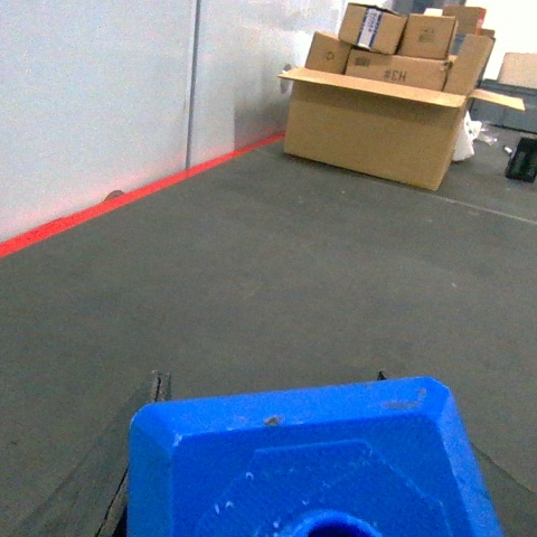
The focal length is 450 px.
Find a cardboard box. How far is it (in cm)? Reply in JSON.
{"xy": [371, 27], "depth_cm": 116.4}
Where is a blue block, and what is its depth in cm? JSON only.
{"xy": [371, 459], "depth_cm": 5.9}
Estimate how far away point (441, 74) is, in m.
1.14
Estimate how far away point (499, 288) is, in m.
0.78
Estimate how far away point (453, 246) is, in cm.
92.1
